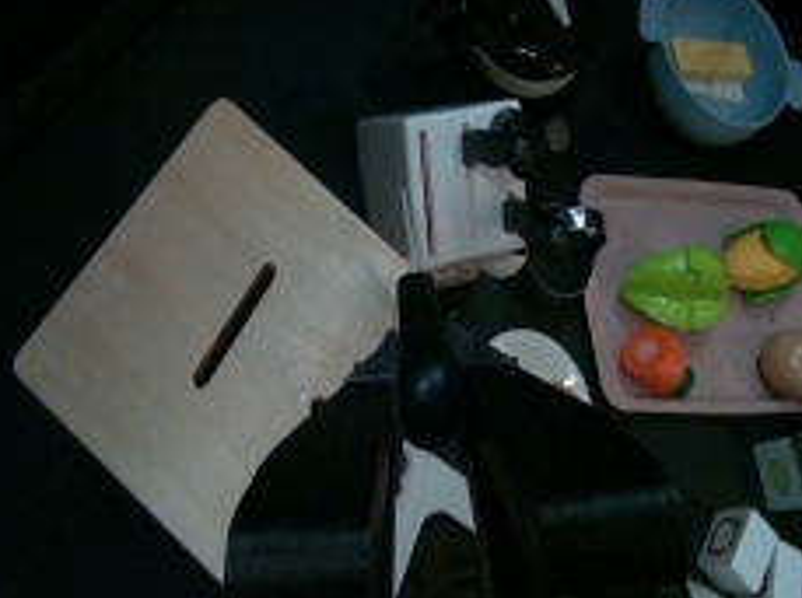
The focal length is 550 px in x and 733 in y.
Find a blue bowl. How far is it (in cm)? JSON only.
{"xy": [698, 5], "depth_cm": 45.8}
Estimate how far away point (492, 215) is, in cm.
30.7
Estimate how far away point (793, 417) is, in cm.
41.3
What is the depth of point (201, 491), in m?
0.248
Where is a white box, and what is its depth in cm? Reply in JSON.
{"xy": [737, 550], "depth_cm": 34.3}
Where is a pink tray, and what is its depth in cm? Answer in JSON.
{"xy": [646, 218], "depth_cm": 44.1}
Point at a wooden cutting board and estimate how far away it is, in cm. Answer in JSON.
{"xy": [120, 361], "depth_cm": 25.6}
